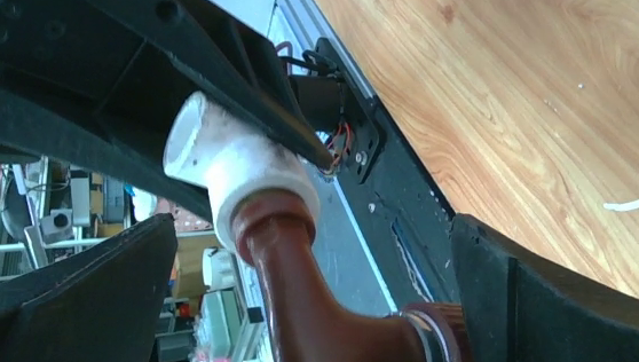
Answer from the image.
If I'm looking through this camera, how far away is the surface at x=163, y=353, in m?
around 4.503 m
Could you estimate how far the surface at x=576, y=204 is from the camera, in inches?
around 11.2 in
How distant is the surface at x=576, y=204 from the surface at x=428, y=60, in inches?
around 7.2 in
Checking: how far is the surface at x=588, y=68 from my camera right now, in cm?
around 27.3 cm
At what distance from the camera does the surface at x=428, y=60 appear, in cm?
around 41.5 cm
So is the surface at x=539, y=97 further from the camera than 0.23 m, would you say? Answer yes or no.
yes
